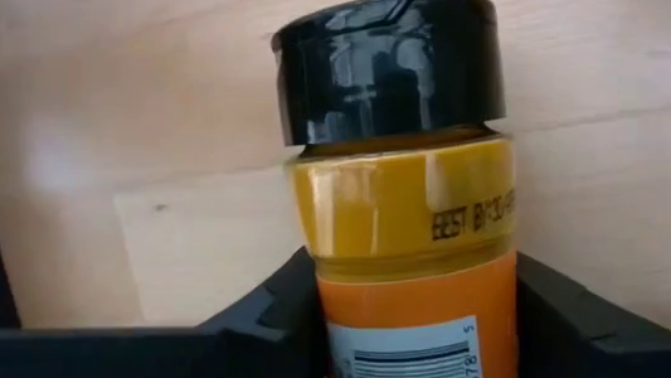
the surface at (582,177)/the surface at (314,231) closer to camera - The surface at (314,231)
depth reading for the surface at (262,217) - 12 cm
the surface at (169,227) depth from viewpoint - 13 cm
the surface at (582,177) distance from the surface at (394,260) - 6 cm
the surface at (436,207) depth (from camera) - 6 cm
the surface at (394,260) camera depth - 6 cm
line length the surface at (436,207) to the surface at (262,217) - 7 cm
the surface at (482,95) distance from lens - 7 cm
